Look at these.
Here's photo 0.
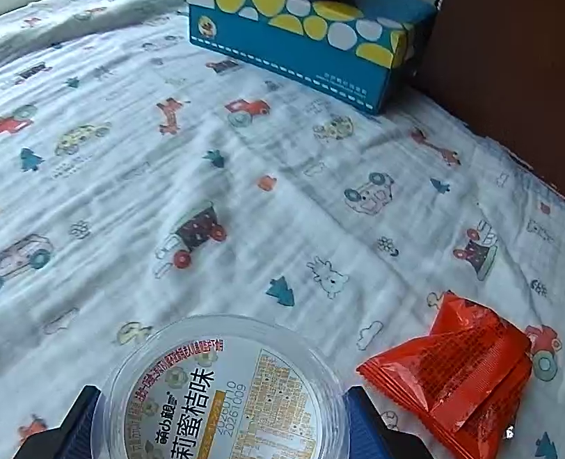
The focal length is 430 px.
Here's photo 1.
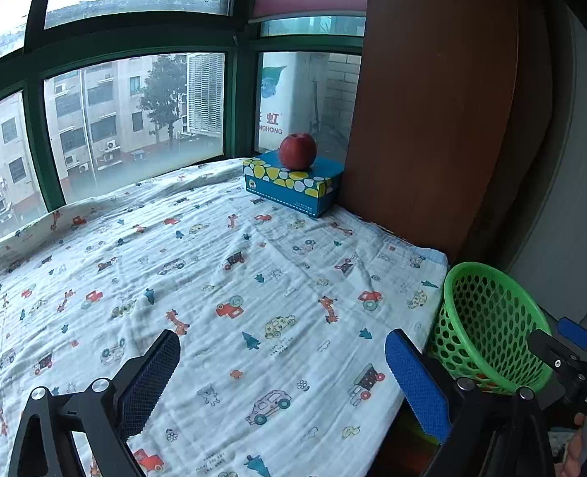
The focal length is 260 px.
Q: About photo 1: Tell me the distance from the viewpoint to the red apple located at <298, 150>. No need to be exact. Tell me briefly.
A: Estimated at 0.53 m.
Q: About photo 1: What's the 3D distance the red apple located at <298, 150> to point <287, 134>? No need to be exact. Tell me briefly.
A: Close to 0.55 m.
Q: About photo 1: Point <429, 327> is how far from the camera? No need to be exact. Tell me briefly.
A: The depth is 0.32 m.
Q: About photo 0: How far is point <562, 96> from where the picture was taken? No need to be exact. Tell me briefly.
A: Estimated at 0.32 m.
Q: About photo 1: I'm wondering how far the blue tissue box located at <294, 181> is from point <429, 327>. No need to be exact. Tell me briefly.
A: Roughly 0.38 m.
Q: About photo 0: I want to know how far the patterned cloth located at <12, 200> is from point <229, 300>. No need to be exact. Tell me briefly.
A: Just about 0.16 m.
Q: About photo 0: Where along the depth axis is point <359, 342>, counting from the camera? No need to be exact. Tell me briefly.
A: Estimated at 0.22 m.
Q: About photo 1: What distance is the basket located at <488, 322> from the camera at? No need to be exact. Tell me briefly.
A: It's about 0.40 m away.
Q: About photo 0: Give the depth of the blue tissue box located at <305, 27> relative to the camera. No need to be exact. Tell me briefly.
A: It's 0.35 m away.
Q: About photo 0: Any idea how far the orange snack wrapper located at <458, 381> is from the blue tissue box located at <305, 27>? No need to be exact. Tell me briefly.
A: Somewhere around 0.30 m.
